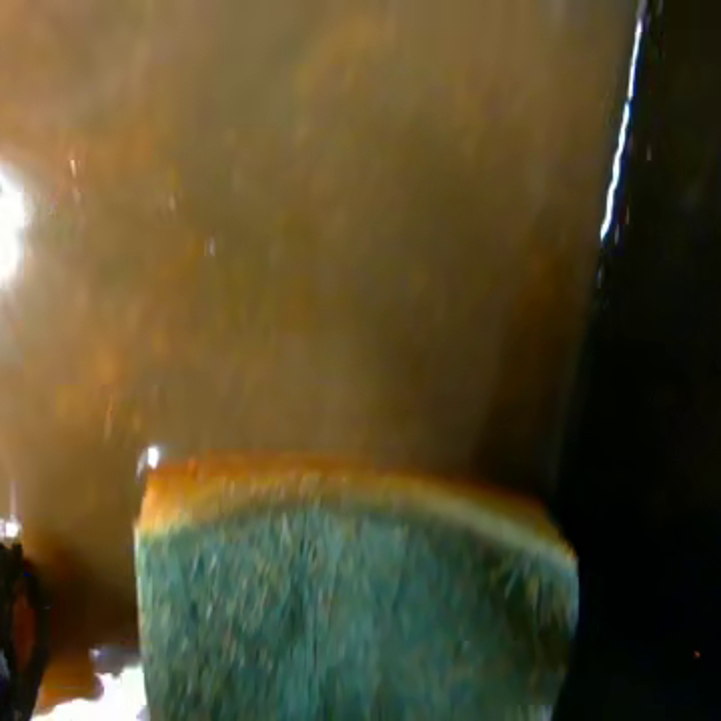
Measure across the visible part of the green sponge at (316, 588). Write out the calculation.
True size ≈ 5.7 cm
Edges: (137, 588), (577, 588)
Size in the image = 577 - 137 = 440 px
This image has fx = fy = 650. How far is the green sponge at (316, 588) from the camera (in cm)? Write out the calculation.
Distance from the camera = focal length × true size / size in the image = 650 × 5.7 / 440 = 8.4 cm
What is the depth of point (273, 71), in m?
0.090
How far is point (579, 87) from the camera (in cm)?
9.4
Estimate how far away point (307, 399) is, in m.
0.097
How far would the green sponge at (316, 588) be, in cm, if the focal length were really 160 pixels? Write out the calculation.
Distance from the camera = focal length × true size / size in the image = 160 × 5.7 / 440 = 2.1 cm
